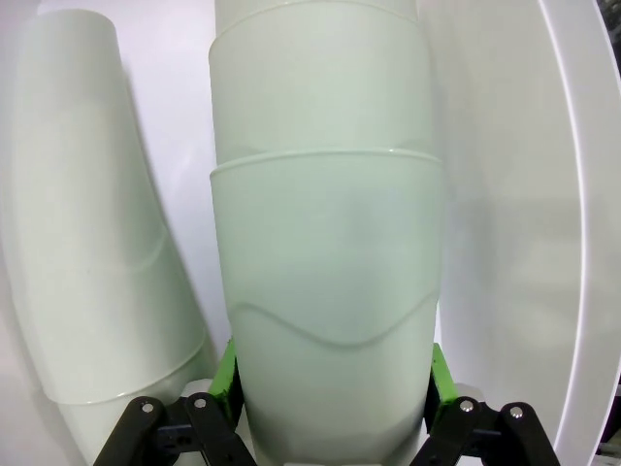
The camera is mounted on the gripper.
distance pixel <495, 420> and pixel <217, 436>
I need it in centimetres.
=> 8.2 centimetres
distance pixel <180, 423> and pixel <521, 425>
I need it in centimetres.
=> 10.0 centimetres
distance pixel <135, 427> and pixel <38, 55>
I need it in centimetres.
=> 15.2 centimetres
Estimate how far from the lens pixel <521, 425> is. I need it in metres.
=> 0.078 metres
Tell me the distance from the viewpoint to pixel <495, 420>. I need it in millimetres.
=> 86 millimetres
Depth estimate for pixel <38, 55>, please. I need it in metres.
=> 0.100 metres
